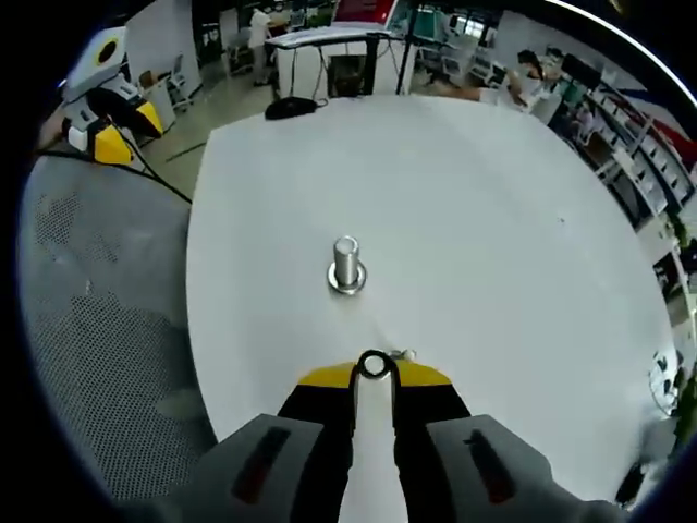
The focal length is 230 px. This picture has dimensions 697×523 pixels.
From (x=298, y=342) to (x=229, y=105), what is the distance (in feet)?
11.48

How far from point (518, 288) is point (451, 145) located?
29.2 centimetres

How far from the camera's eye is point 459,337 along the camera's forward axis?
0.679ft

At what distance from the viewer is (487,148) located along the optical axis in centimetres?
39.5

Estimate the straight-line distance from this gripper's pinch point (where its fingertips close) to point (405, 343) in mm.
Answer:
81

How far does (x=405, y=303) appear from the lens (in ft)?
0.72

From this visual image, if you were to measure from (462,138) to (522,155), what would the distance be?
0.18 m

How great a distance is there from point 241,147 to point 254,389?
0.39 metres

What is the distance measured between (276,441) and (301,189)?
0.951ft

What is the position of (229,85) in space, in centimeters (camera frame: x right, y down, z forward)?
(-252.8, -330.1, 277.3)

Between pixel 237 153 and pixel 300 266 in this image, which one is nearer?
pixel 300 266

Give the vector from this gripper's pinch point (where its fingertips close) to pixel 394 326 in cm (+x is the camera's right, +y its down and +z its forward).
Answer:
(1.7, 0.5, 8.2)

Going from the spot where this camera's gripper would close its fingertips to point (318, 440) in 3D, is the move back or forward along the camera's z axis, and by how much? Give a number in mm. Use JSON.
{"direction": "back", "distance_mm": 80}

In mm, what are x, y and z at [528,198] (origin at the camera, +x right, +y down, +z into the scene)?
(297, -114, 329)

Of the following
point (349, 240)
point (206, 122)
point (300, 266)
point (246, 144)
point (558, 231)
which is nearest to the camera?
point (349, 240)

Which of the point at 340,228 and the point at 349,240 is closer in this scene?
the point at 349,240

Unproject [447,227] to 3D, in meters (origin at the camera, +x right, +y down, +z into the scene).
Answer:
(0.103, -0.044, 0.273)

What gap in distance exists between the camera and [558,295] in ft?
0.78

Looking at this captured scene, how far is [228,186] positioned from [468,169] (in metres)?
0.39

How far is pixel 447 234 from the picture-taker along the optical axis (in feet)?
0.88

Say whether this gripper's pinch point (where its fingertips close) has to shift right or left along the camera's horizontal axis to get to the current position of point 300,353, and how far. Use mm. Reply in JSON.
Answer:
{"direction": "left", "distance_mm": 69}

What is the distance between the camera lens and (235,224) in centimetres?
25.2

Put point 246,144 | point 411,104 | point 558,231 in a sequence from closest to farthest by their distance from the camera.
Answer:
point 558,231 → point 246,144 → point 411,104

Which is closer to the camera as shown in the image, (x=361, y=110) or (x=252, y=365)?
(x=252, y=365)

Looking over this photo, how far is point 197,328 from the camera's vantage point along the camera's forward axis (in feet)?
0.61

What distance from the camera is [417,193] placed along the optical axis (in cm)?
29.8

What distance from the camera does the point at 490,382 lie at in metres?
0.18
